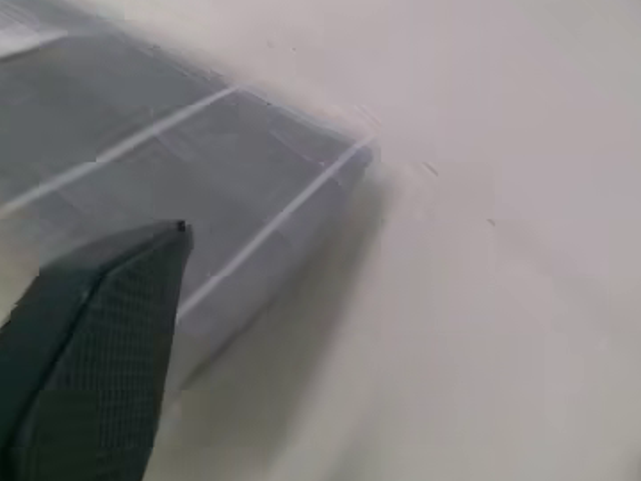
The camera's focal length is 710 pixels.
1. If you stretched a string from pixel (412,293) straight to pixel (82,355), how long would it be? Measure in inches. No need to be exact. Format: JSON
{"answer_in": 6}
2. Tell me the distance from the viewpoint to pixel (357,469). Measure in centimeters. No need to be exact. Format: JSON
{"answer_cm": 17}
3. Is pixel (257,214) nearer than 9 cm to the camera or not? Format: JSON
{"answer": false}
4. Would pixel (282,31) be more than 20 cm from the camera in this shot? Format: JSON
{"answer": true}
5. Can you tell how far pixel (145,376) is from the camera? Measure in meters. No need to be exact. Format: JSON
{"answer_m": 0.09}
